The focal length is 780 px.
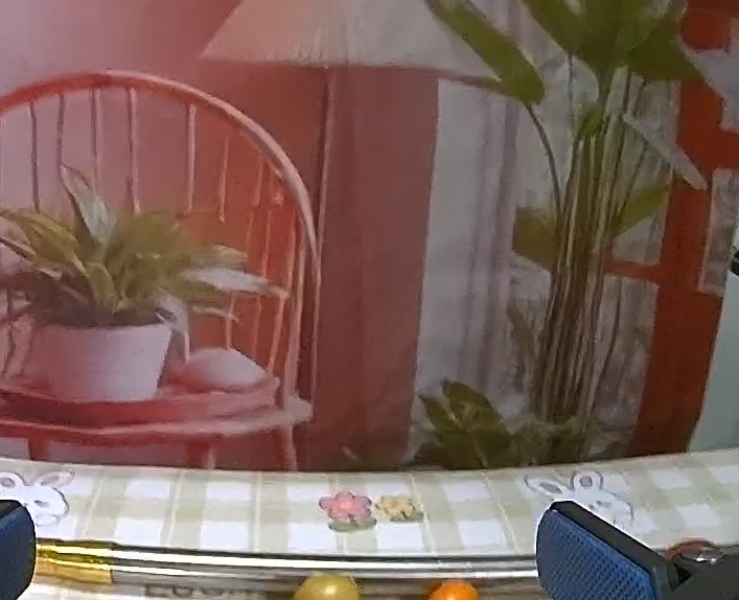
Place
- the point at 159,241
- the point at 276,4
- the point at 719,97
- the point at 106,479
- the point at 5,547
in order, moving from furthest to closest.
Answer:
the point at 719,97 → the point at 159,241 → the point at 276,4 → the point at 106,479 → the point at 5,547

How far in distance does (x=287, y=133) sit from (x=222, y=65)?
8.9 centimetres

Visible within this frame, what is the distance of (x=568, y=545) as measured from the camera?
0.125m

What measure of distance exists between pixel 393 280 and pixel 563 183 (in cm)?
20.5

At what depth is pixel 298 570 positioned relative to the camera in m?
0.494

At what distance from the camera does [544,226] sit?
2.642 feet

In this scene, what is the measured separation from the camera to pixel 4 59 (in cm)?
63.3

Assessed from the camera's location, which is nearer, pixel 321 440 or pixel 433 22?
pixel 433 22

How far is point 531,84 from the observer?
0.748m

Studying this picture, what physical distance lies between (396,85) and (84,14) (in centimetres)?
29.7

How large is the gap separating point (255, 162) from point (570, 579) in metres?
0.639

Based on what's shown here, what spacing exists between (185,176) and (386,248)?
8.30 inches

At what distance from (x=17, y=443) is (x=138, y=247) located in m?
0.261

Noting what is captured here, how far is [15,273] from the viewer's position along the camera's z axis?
27.86 inches

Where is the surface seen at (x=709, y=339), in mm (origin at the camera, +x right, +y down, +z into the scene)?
(417, 45, 892)

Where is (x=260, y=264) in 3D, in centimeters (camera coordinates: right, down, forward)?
(-10.6, -3.4, 76.1)

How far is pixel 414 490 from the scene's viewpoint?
636mm

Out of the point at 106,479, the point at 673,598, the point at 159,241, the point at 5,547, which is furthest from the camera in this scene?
the point at 159,241

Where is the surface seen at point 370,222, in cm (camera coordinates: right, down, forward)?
(0.1, -7.7, 76.8)

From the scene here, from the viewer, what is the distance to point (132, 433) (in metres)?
0.793

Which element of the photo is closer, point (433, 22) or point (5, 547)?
point (5, 547)

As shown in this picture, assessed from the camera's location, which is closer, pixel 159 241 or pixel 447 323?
pixel 159 241

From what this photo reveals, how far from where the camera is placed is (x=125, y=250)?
0.726m
